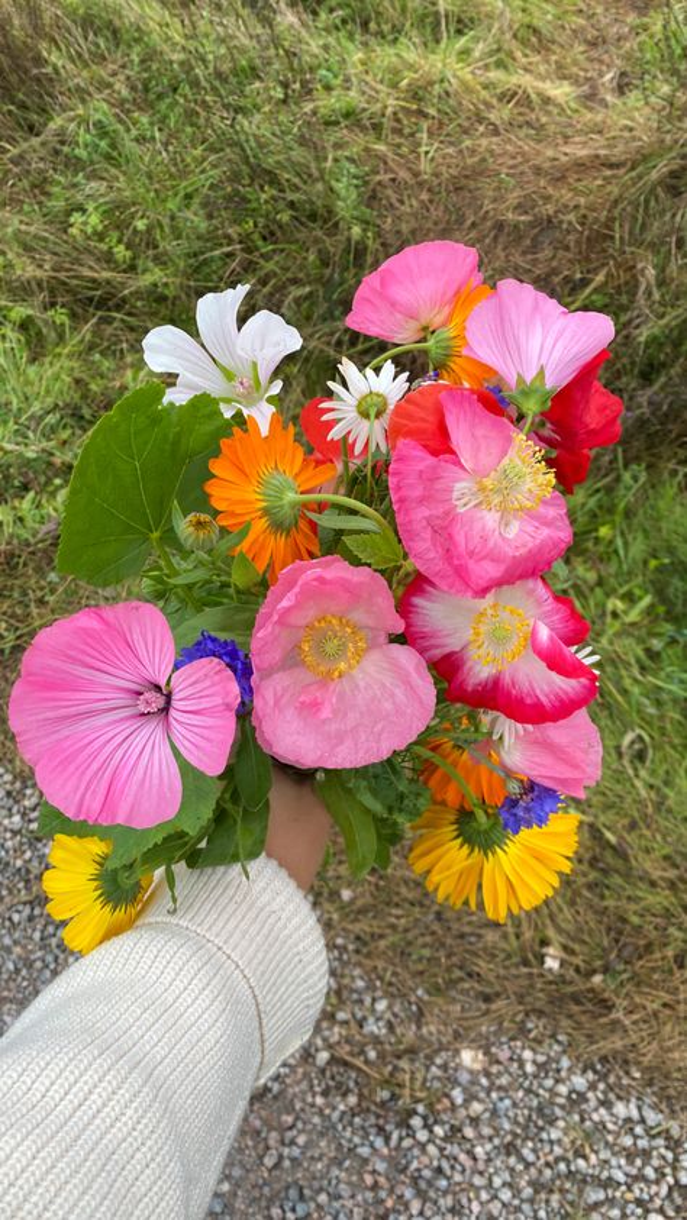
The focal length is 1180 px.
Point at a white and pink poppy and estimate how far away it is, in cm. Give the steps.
Position in the image: (477, 502)
Edge pixels: (441, 396), (515, 580)
Span in the image = √((515 - 441)² + (580 - 396)²) = 198 px
True span ≈ 6.3 cm
Depth = focal length · true span / span in the image = 1180 · 6.3 / 198 = 37.5 cm
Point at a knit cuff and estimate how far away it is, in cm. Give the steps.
Position in the image: (255, 943)
Edge pixels: (203, 868), (313, 1025)
Span in the image = √((313 - 203)² + (1025 - 868)²) = 192 px
True span ≈ 9.6 cm
Depth = focal length · true span / span in the image = 1180 · 9.6 / 192 = 59.0 cm
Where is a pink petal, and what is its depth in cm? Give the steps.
Position in the image: (345, 710)
Edge pixels: (255, 729), (434, 691)
Span in the image = √((434 - 255)² + (729 - 691)²) = 183 px
True span ≈ 6.1 cm
Depth = focal length · true span / span in the image = 1180 · 6.1 / 183 = 39.3 cm
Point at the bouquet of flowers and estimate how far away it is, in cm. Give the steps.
Position in the image: (328, 600)
Edge pixels: (78, 948), (542, 293)
Span in the image = √((542 - 78)² + (948 - 293)²) = 803 px
True span ≈ 28.4 cm
Depth = focal length · true span / span in the image = 1180 · 28.4 / 803 = 41.7 cm
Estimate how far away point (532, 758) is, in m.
0.445
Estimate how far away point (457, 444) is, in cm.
37.6
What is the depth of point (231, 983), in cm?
57.0
